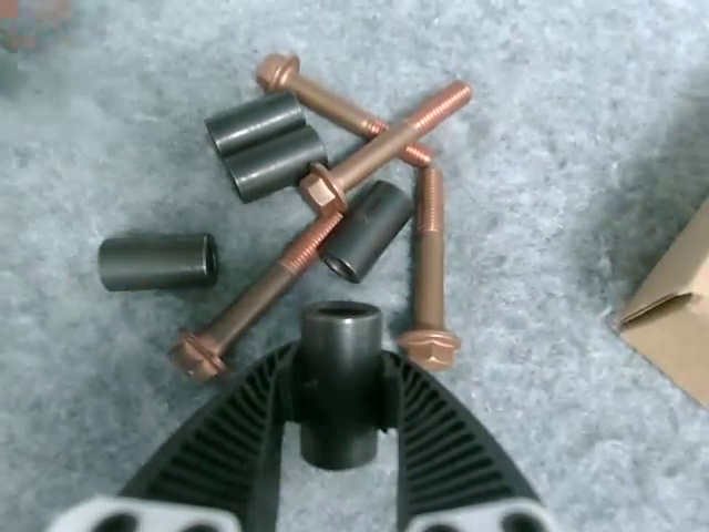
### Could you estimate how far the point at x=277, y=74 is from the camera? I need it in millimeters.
186 mm

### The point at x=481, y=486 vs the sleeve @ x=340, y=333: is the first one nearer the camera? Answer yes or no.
yes

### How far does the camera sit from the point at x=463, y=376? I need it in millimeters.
166 mm

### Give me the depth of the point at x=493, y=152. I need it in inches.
7.8 in

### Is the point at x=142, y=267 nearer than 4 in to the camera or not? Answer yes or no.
no

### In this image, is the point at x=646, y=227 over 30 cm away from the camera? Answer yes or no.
no

